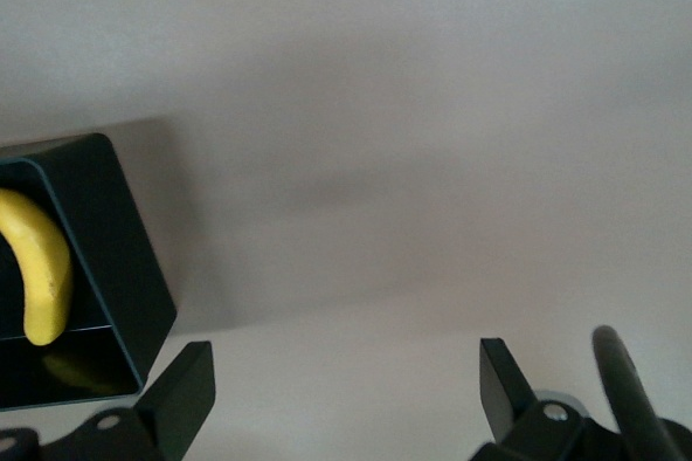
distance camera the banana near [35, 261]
Approx. 44.1 cm
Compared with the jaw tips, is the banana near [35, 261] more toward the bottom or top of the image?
Top
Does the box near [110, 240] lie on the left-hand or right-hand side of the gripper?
Left
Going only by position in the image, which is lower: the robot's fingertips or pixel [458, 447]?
Pixel [458, 447]
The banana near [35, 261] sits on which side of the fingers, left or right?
Left
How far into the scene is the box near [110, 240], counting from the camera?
Approx. 39.7 cm
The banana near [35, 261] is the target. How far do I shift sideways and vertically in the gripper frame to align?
32.3 cm left, then 5.0 cm down
